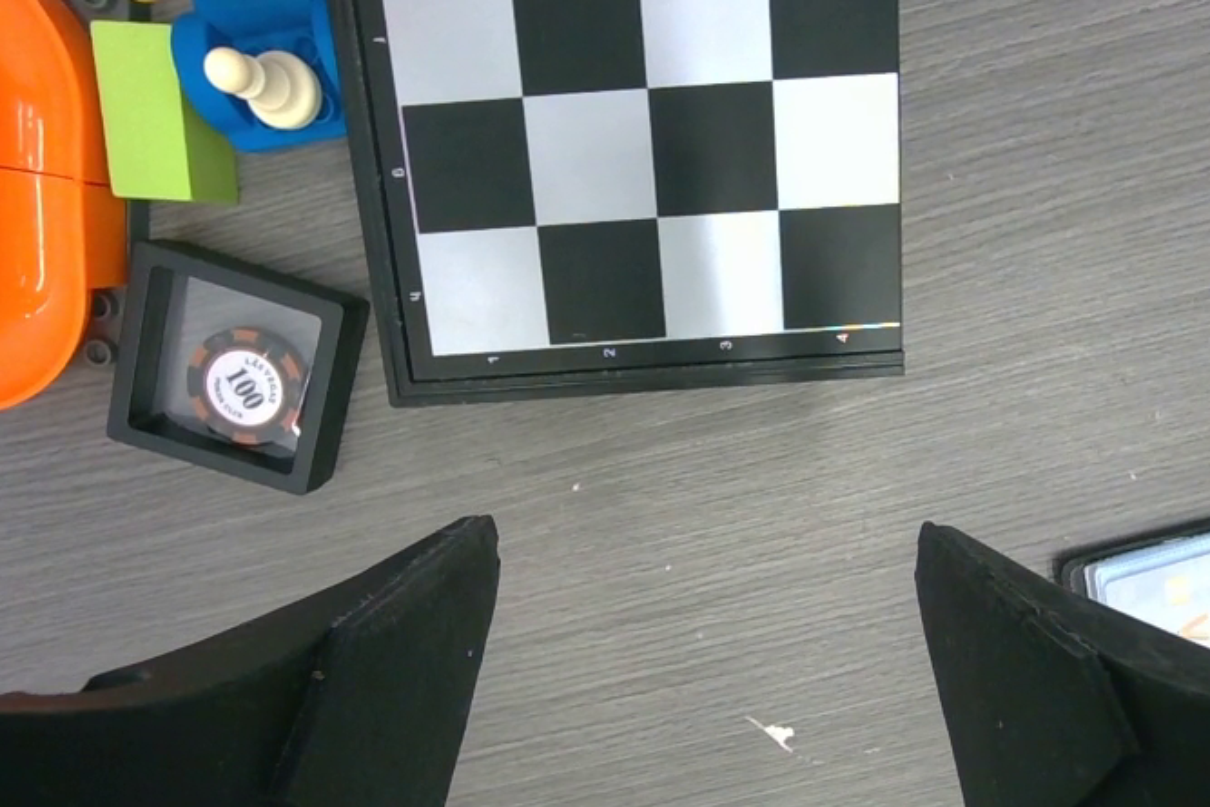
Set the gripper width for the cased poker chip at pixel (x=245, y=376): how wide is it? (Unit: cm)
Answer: 4.2
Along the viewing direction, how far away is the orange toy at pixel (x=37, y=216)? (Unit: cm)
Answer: 24.1
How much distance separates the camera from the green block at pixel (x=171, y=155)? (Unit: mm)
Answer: 239
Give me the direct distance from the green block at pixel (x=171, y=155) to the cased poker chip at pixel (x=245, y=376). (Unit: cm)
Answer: 7.3
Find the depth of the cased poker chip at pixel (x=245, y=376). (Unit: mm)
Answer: 269
